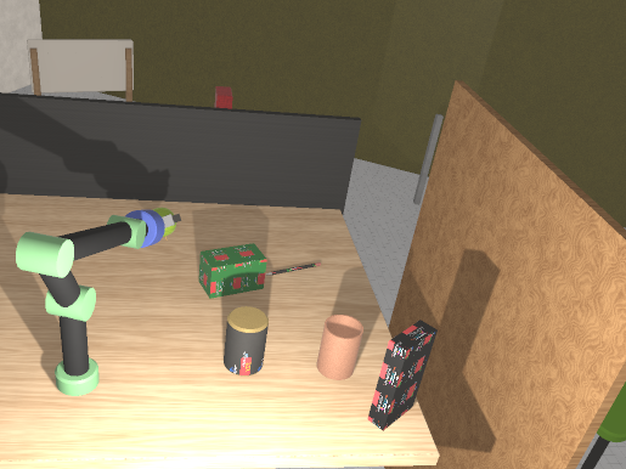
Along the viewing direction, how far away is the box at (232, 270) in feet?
Relative to the camera, the box at (232, 270) sits at a depth of 4.4 ft.
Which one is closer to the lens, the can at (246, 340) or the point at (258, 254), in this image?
For the can at (246, 340) versus the point at (258, 254), closer to the camera is the can at (246, 340).
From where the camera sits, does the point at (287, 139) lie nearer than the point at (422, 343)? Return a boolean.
False
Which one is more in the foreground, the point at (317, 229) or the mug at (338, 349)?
Comparing how far the point at (317, 229) and the mug at (338, 349) are from the camera, the nearer is the mug at (338, 349).
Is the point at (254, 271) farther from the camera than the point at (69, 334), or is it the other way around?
Of the point at (254, 271) and the point at (69, 334), the camera is farther from the point at (254, 271).
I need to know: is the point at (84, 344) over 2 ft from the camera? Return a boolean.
True
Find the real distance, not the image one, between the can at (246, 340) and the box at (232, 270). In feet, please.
Measured point to point, the can at (246, 340) and the box at (232, 270) are 0.8 ft apart.
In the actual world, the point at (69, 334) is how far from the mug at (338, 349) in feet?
The estimated distance from the mug at (338, 349) to the point at (69, 334) is 1.5 ft.
